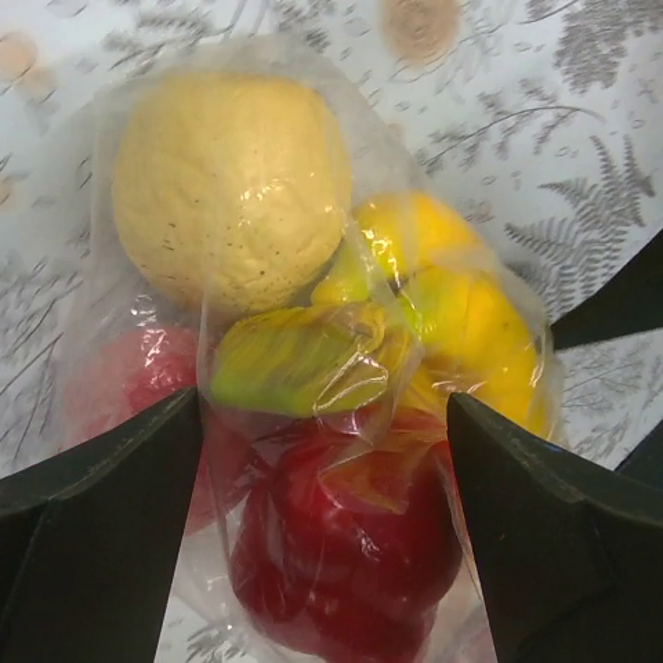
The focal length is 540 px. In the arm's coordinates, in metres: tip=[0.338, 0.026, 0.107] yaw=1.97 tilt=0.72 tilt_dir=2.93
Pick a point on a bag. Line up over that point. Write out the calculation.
Bag: at (279, 268)
Going straight down, the gripper lands at: (324, 402)
Gap right in the picture ≈ -0.005 m
Gap up in the picture ≈ 0.035 m
Picture right, in the arm's axes = (cos(yaw), sin(yaw)) = (cos(1.97), sin(1.97)) = (-0.389, 0.921)
Picture up, in the arm's axes = (-sin(yaw), cos(yaw)) = (-0.921, -0.389)
Move = gap right × picture right + gap up × picture up = -0.005 × (-0.389, 0.921) + 0.035 × (-0.921, -0.389) = (-0.030, -0.018) m
Target = tip + move = (0.338, 0.026) + (-0.030, -0.018) = (0.308, 0.008) m
Length of the move = √((-0.030)² + (-0.018)²) = 0.035 m
Lined up already (within 0.02 m)? 0.035 ≥ 0.02, so no
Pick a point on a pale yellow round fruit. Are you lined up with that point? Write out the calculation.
Pale yellow round fruit: at (234, 171)
Going straight down, the gripper lands at: (324, 402)
Gap right in the picture ≈ -0.016 m
Gap up in the picture ≈ 0.061 m
Picture right, in the arm's axes = (cos(yaw), sin(yaw)) = (cos(1.97), sin(1.97)) = (-0.389, 0.921)
Picture up, in the arm's axes = (-sin(yaw), cos(yaw)) = (-0.921, -0.389)
Move = gap right × picture right + gap up × picture up = -0.016 × (-0.389, 0.921) + 0.061 × (-0.921, -0.389) = (-0.050, -0.038) m
Target = tip + move = (0.338, 0.026) + (-0.050, -0.038) = (0.288, -0.012) m
Length of the move = √((-0.050)² + (-0.038)²) = 0.063 m
Lined up (within 0.02 m)? 0.063 ≥ 0.02, so no
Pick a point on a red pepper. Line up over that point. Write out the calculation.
Red pepper: at (341, 573)
Going straight down, the gripper lands at: (324, 402)
Gap right in the picture ≈ -0.014 m (as if seen from straight overhead; perspective puts the point's pixel right of the landing spot)
Gap up in the picture ≈ -0.022 m
Picture right, in the arm's axes = (cos(yaw), sin(yaw)) = (cos(1.97), sin(1.97)) = (-0.389, 0.921)
Picture up, in the arm's axes = (-sin(yaw), cos(yaw)) = (-0.921, -0.389)
Move = gap right × picture right + gap up × picture up = -0.014 × (-0.389, 0.921) + (-0.022) × (-0.921, -0.389) = (0.026, -0.004) m
Target = tip + move = (0.338, 0.026) + (0.026, -0.004) = (0.364, 0.022) m
Length of the move = √(0.026² + (-0.004)²) = 0.026 m
Lined up already (within 0.02 m)? 0.026 ≥ 0.02, so no
